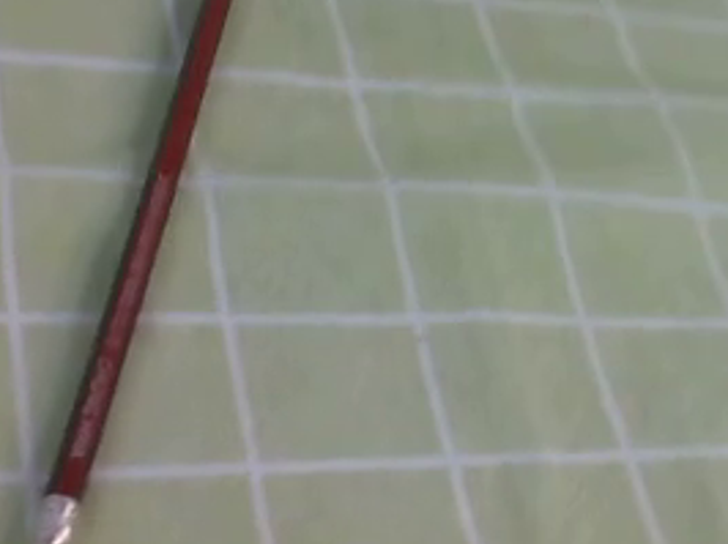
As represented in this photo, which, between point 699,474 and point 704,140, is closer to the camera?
point 699,474

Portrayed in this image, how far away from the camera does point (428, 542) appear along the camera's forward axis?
368mm

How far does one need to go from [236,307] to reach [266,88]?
0.238ft

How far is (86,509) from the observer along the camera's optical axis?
1.141 feet

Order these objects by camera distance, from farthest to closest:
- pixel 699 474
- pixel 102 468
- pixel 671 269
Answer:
pixel 671 269 > pixel 699 474 > pixel 102 468

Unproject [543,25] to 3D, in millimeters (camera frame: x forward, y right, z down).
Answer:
(488, 53, -73)

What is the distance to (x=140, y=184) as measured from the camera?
40.3 centimetres

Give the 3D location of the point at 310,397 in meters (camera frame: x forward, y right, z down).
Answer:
(0.381, -0.012, 0.029)

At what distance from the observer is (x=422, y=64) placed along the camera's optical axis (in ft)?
1.511

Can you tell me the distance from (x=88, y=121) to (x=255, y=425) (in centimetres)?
9.1

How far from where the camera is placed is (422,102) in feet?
1.478

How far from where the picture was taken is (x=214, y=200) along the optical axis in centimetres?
40.6

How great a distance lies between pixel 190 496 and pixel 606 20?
0.717 feet

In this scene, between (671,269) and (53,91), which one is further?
(671,269)

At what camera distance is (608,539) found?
1.257 feet

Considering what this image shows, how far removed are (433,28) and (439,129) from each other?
40mm

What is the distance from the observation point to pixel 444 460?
38.2 cm

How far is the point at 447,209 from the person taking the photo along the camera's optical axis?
1.406 feet

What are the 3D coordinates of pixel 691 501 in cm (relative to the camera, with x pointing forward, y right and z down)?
(39.7, 7.9, 5.5)

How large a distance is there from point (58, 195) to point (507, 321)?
0.112 meters

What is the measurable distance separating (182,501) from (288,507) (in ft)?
0.076

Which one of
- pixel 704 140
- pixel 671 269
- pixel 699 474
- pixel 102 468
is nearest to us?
pixel 102 468
